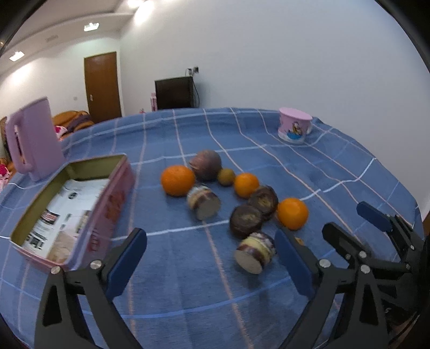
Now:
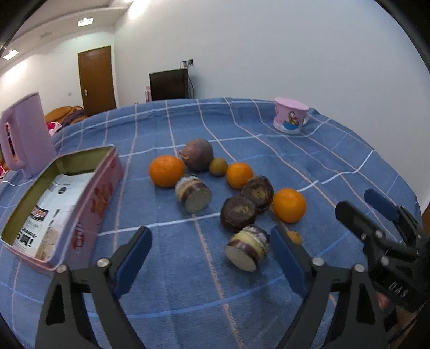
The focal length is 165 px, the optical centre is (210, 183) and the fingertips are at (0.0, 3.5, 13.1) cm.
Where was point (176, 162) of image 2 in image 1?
[187, 171]
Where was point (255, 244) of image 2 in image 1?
[261, 248]
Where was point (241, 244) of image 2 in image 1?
[249, 248]
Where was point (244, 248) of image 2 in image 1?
[252, 252]
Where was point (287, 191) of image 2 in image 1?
[291, 200]
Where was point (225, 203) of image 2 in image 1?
[234, 211]
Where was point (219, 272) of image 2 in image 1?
[228, 275]
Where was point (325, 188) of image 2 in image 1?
[327, 197]
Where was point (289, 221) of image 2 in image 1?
[292, 228]
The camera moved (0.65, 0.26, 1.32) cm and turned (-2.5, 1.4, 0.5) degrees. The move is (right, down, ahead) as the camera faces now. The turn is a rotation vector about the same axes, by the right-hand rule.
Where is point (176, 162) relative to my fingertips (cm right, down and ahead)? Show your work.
Match in image 1: (187, 171)
Lens distortion: small
With the camera's turn undone = (187, 171) rotated by (2.5, -1.4, -0.5) degrees = (183, 164)
Disparity in x = 183 - 176 = 7 px, too small to triangulate
Depth by eye ≈ 20.6 cm
Right of the camera ≈ -4.3 cm
Down from the camera ≈ -2.8 cm
Offset = (right, down, depth) - fingertips = (-4.3, -2.8, 20.6) - (0.0, 3.5, 13.1) = (-4.3, -6.3, 7.5) cm
If I closed now, would that point be between the fingertips? no
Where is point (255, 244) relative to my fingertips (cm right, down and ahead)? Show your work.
Match in image 1: (261, 248)
Lens distortion: small
With the camera's turn undone = (261, 248) rotated by (2.5, -1.4, -0.5) degrees = (256, 239)
Disparity in y = 239 - 244 = -5 px, too small to triangulate
Depth by eye ≈ 11.5 cm
Right of the camera ≈ 3.4 cm
Down from the camera ≈ 4.6 cm
Offset = (right, down, depth) - fingertips = (3.4, 4.6, 11.5) - (0.0, 3.5, 13.1) = (3.4, 1.1, -1.6) cm
If I closed now, would that point be between the fingertips? maybe
